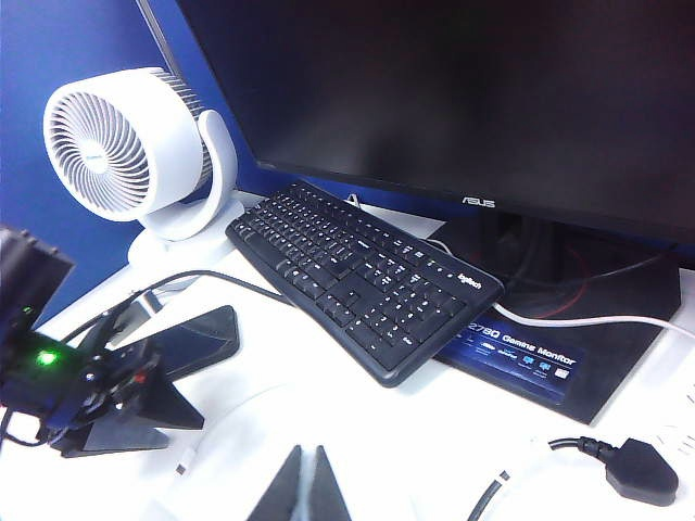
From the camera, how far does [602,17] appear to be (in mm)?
259

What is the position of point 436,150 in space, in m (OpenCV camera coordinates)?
(0.066, -0.088, 0.399)

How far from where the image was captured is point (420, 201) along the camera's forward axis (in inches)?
25.55

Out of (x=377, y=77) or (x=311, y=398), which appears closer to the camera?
(x=377, y=77)

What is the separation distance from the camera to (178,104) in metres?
0.698

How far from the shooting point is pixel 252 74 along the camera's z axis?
47.7 centimetres

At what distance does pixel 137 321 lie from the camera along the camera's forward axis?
449 millimetres

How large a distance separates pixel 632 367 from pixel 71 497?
0.551 metres

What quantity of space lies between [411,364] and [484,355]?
0.229 ft

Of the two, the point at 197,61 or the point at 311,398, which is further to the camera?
the point at 197,61

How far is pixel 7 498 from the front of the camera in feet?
1.762

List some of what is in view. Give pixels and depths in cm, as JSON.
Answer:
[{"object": "black plug", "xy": [640, 469], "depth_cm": 31.0}, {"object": "white fan", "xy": [142, 148], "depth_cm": 66.2}]

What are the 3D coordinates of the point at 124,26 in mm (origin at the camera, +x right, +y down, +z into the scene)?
(-372, -377, 805)

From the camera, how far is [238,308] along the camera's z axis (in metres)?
0.623

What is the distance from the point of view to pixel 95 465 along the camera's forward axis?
1.691ft

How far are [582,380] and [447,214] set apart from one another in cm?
28.2

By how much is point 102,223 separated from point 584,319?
29.84 inches

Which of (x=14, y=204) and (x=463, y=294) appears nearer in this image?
(x=463, y=294)
